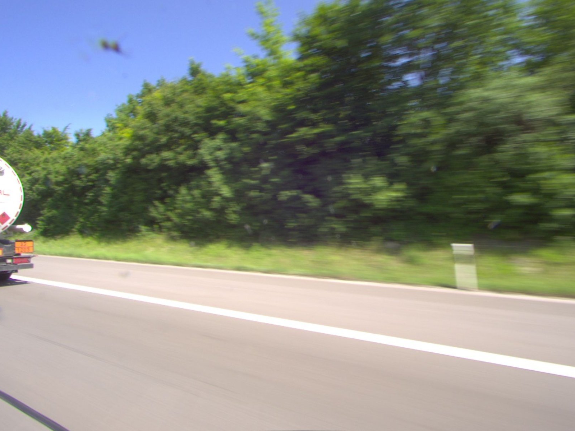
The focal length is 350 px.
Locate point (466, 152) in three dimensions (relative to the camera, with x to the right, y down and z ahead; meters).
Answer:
(6.50, -2.19, 12.62)

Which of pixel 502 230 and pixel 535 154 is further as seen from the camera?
pixel 502 230

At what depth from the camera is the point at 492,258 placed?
10.8m

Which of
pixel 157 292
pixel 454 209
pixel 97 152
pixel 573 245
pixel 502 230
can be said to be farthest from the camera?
pixel 97 152

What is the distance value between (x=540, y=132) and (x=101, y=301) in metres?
13.4

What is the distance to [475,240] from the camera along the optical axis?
38.6ft

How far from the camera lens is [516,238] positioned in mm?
10981

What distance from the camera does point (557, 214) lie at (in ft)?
32.5

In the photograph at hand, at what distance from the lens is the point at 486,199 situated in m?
11.5

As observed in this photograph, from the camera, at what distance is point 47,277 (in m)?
10.8

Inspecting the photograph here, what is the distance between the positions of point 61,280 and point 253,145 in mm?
10051

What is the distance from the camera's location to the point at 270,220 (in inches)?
649

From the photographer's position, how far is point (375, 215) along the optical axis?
13394mm

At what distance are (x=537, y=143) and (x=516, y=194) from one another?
5.66 ft

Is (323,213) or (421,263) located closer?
(421,263)

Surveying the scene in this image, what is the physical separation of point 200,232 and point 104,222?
952 centimetres

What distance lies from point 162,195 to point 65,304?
15.1 meters

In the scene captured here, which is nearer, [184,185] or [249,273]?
[249,273]

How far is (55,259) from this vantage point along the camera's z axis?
16701 mm

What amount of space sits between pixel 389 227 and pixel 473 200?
9.73 ft

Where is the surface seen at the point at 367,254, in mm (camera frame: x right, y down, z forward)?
(2976, 1397, 13032)

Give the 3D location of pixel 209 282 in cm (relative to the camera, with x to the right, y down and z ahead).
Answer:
(-211, 175, 964)

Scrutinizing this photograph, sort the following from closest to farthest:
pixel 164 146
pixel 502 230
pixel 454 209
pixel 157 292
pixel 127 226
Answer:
pixel 157 292
pixel 502 230
pixel 454 209
pixel 164 146
pixel 127 226
